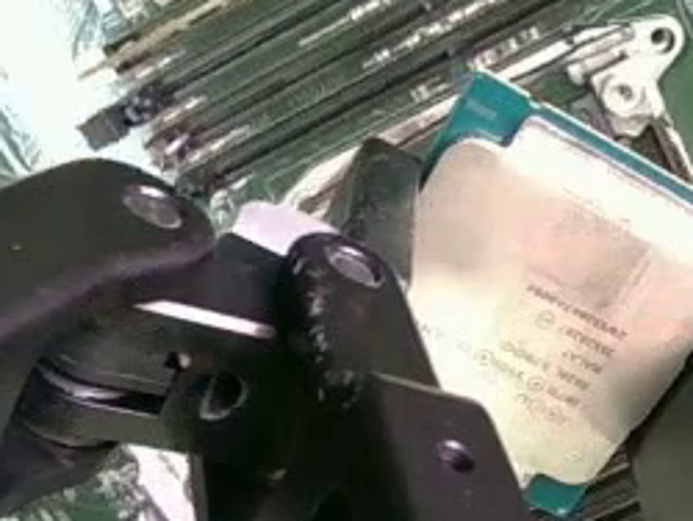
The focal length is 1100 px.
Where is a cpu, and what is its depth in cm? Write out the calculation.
Location: (572, 311)
Opposite edges: (421, 177), (668, 384)
Apparent size = √((668 − 421)² + (384 − 177)²) = 322 px
Actual size ≈ 4.4 cm
Depth = focal length × actual size / apparent size = 1100 × 4.4 / 322 = 15.0 cm
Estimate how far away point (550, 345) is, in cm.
14.6
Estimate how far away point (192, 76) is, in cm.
23.1
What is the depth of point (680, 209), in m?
0.14
